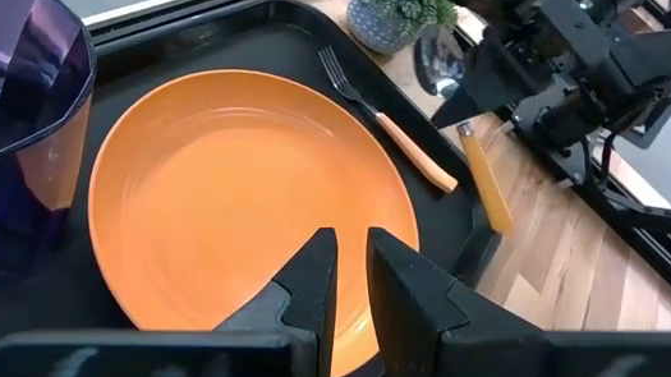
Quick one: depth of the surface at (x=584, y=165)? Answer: 57 cm.
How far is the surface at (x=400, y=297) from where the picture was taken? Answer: Roughly 8 cm from the viewpoint.
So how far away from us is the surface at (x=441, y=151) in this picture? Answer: Maybe 45 cm.
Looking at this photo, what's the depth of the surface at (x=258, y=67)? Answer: About 41 cm.
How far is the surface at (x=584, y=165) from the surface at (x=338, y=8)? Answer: Straight line: 39 cm.
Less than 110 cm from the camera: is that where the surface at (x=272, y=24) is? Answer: yes
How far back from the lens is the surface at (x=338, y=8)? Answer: The depth is 52 cm.
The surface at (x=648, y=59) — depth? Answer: The camera is 45 cm from the surface at (x=648, y=59).
